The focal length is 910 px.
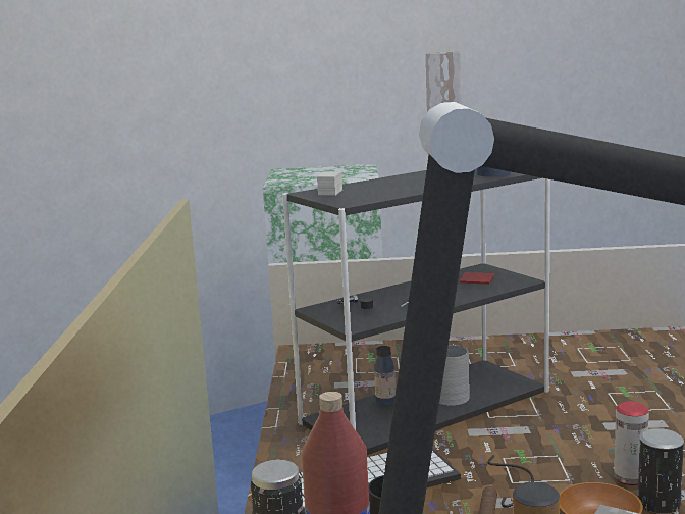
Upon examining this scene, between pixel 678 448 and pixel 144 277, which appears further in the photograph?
pixel 144 277

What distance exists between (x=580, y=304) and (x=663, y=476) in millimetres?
864

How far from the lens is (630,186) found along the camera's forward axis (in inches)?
32.43

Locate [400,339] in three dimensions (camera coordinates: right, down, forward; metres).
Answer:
(0.144, 0.206, 2.287)

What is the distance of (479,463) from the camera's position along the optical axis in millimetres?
1648

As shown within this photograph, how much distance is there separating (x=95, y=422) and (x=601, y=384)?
3.603ft

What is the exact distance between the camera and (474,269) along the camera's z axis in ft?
6.521

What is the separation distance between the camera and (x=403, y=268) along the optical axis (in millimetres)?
2240

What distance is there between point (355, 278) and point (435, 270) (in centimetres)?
141.3

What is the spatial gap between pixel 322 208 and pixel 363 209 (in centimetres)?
7.7

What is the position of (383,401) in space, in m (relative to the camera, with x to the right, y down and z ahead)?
(0.085, 0.297, 1.880)

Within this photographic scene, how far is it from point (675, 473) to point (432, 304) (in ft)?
2.604

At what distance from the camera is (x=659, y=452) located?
56.08 inches

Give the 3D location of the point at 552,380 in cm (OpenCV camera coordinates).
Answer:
(45.9, 27.0, 198.9)

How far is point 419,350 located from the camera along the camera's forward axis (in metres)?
0.856

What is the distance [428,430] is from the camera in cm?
87.9

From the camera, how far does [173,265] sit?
199.8 cm

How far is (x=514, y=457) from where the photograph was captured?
1.663m

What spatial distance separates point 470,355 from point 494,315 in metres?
0.160
